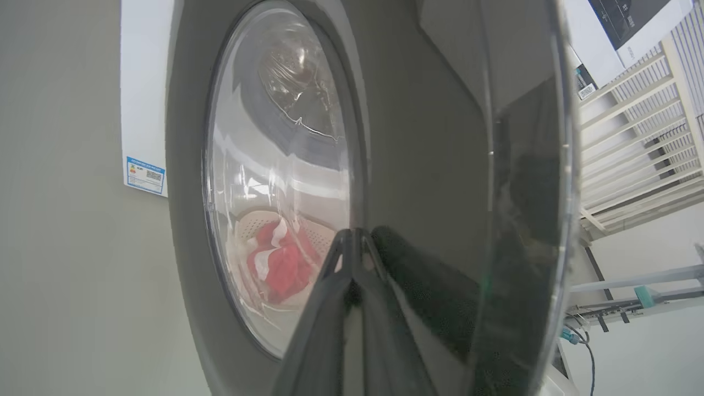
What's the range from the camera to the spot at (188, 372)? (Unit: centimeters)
52.7

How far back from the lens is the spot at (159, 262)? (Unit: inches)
22.9

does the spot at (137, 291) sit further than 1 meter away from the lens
No.

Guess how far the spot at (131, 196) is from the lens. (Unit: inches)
23.5

